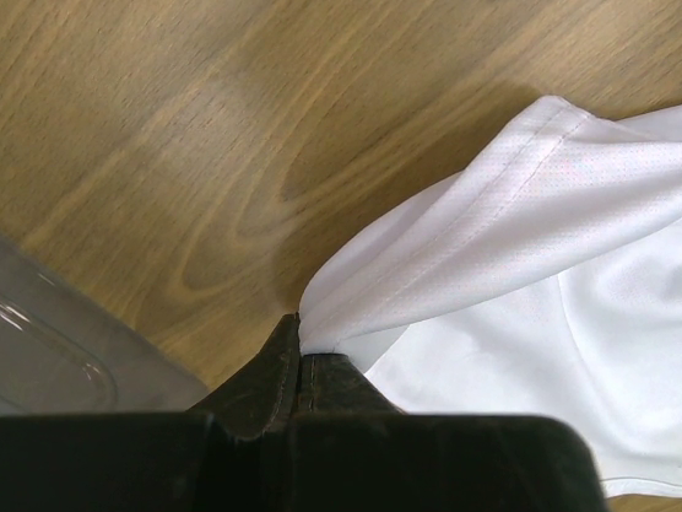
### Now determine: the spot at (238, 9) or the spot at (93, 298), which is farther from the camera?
the spot at (93, 298)

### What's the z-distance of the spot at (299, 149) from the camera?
17.4 cm

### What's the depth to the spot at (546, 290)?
19.9 cm

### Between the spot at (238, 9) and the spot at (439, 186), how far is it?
8.7 cm

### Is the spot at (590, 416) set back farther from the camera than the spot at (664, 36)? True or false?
true

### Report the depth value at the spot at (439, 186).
16.8 cm

